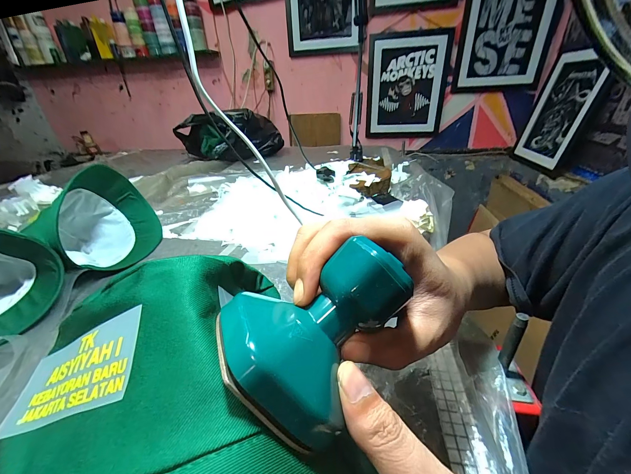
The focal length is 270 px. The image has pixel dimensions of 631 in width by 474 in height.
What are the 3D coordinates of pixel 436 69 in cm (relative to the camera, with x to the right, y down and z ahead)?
(64.7, -89.4, 142.9)

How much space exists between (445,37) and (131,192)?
1606mm

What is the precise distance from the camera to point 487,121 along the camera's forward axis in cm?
149.9

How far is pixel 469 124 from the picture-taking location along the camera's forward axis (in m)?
1.522

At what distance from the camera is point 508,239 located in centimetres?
32.0

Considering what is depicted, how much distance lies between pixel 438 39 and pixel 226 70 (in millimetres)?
1209

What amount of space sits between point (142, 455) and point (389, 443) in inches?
3.41

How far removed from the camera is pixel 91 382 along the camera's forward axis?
0.109 metres

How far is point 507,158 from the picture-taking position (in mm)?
1486

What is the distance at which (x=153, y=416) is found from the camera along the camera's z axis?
0.300ft

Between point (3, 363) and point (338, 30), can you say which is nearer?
point (3, 363)

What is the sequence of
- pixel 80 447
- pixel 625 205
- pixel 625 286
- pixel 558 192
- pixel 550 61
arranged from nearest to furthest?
pixel 80 447
pixel 625 286
pixel 625 205
pixel 558 192
pixel 550 61

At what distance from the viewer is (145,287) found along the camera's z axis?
0.406 ft

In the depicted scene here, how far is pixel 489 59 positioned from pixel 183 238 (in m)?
1.699

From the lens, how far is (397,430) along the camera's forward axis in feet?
0.354

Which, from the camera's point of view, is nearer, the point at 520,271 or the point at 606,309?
the point at 606,309

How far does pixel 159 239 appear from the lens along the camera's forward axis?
21.55 inches

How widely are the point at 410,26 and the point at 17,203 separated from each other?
176.8 cm

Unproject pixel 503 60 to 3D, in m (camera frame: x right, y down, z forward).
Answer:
(0.961, -0.900, 1.367)

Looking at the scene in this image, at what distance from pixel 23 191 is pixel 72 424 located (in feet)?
3.142

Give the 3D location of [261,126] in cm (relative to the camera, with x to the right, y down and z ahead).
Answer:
(-23.9, -48.8, 118.5)

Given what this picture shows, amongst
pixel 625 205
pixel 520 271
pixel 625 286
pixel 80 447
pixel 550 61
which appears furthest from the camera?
pixel 550 61

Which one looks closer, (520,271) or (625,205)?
(625,205)
